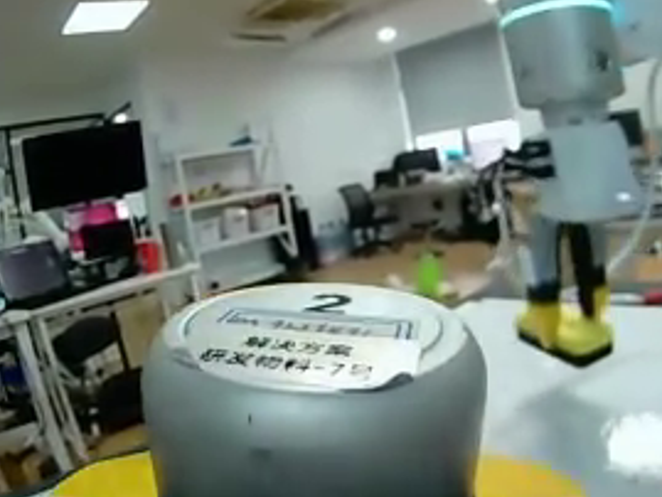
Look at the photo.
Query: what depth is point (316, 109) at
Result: 228 inches
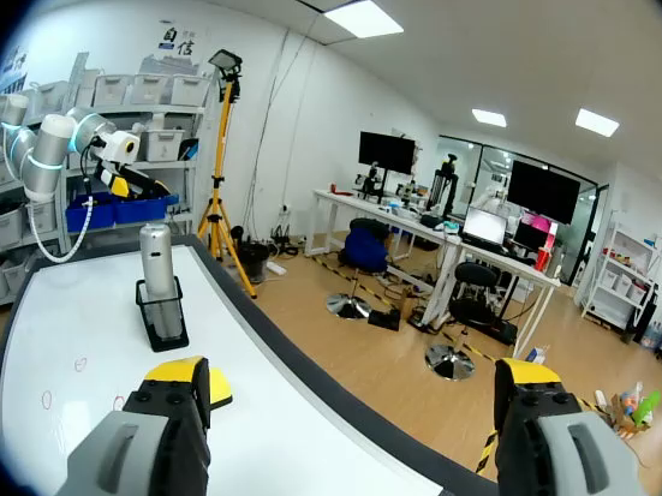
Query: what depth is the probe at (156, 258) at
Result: 12 inches
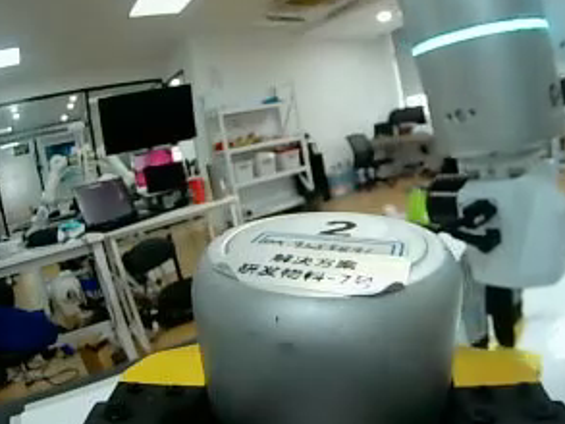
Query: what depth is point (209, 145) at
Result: 199 inches
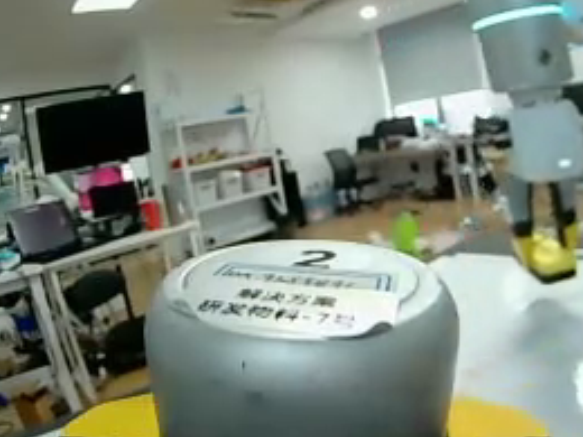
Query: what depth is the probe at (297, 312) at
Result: 3 inches
